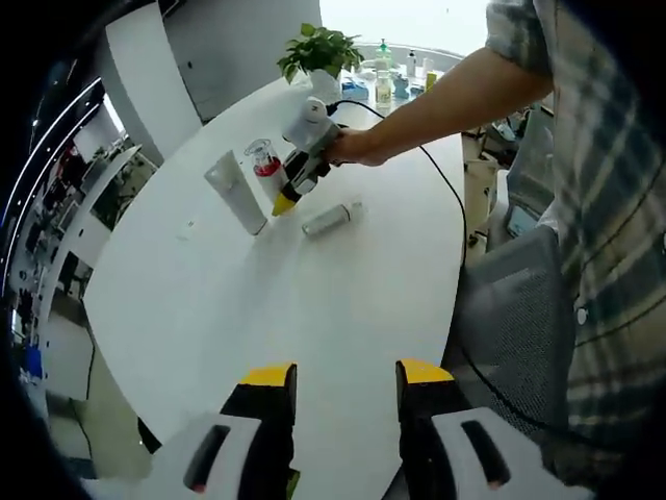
Say the depth of the table @ (261,302). In cm, please. Tell me briefly. -> About 34.0 centimetres from the camera.
Give me the depth of the tube @ (237,192). In cm, please. Tell me briefly. -> Roughly 28.6 centimetres from the viewpoint.
Tell me which of the surface at (462,171) and the surface at (182,348) sits nearer to the lens. Tell me briefly. -> The closer one is the surface at (182,348).
Depth of the surface at (469,249) from the viewer (cm)? Tell me briefly. -> Approximately 112.1 centimetres.
When you look at this photo, can you tell me which of the two, the surface at (238,270) or the surface at (396,438), is positioned farther away from the camera that took it? Tell me briefly. -> The surface at (238,270) sits farther back.
Is the separation between the surface at (360,352) and the camera under 48 centimetres? True or false? -> true
Please tell me the depth of the surface at (450,322) as seen from the camera. In cm, please. Tell me briefly. -> Roughly 29.8 centimetres.
